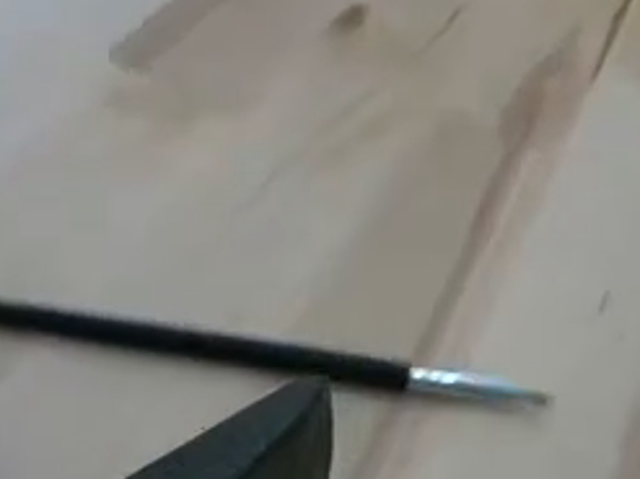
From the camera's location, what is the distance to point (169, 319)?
199 mm

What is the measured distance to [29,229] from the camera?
0.688ft

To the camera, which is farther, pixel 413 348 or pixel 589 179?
pixel 589 179

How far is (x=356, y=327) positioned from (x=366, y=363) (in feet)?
0.044

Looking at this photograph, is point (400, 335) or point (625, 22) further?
point (625, 22)

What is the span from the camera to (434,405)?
195 mm

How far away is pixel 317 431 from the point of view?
0.324 ft

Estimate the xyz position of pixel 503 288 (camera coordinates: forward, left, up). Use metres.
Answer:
(0.221, -0.050, -0.013)

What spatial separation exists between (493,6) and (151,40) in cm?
12.3

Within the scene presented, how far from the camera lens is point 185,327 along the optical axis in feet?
0.649

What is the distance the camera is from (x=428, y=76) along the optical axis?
0.271m

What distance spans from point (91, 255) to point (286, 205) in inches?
1.93

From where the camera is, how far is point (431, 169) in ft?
0.801

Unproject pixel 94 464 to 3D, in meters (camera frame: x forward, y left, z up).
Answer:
(0.176, 0.044, -0.045)

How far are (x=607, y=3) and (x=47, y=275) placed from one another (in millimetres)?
232

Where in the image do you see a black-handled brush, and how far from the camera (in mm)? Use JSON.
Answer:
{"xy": [205, 348], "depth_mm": 194}

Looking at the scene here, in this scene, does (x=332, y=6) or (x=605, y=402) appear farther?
(x=332, y=6)

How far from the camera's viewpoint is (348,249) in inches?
8.69
